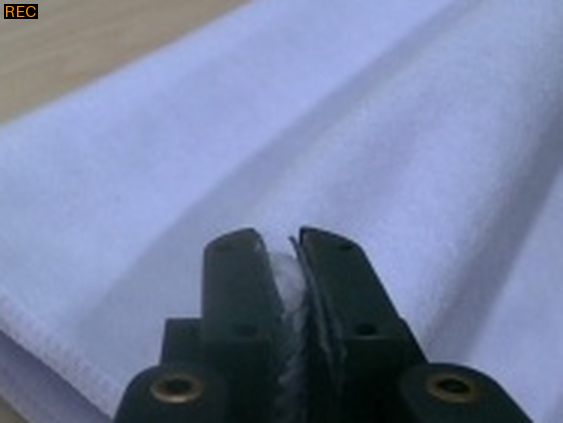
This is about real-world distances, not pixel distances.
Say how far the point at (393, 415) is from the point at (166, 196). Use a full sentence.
The distance of the point at (393, 415) from the point at (166, 196) is about 14.1 centimetres.

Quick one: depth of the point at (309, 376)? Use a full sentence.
Seen from the camera, the point at (309, 376) lies at a depth of 8.8 centimetres.

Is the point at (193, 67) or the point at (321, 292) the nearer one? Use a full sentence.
Between the point at (193, 67) and the point at (321, 292), the one more in the foreground is the point at (321, 292).

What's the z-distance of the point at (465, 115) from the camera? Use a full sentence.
The point at (465, 115) lies at roughly 20.4 centimetres from the camera.

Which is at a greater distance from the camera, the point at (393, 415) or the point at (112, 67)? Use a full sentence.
Of the point at (393, 415) and the point at (112, 67), the one with the larger depth is the point at (112, 67).

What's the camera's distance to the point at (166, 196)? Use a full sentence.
The camera depth at the point at (166, 196) is 20.0 centimetres.

